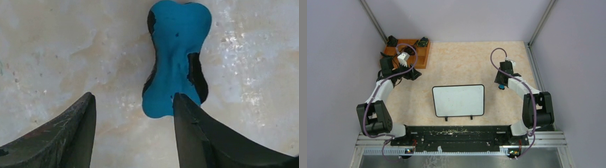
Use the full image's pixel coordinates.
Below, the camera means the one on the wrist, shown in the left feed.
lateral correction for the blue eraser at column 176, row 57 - Right.
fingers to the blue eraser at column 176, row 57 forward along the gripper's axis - 34 mm.
